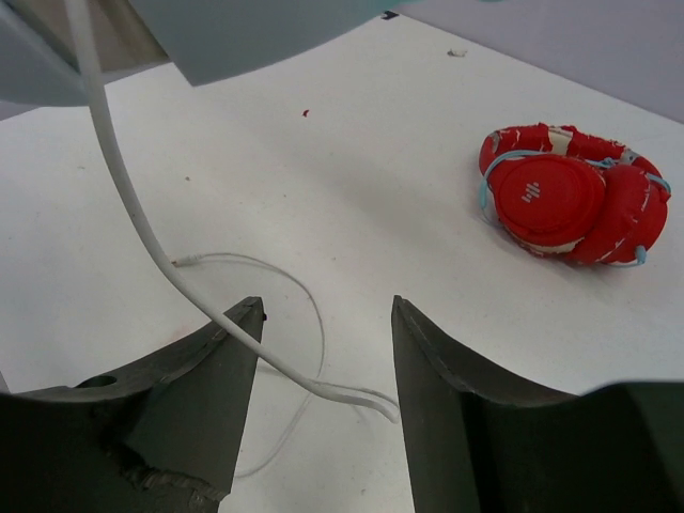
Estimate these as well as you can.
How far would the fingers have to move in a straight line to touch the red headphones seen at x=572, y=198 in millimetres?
257 millimeters
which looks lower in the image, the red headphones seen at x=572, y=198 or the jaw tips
the jaw tips
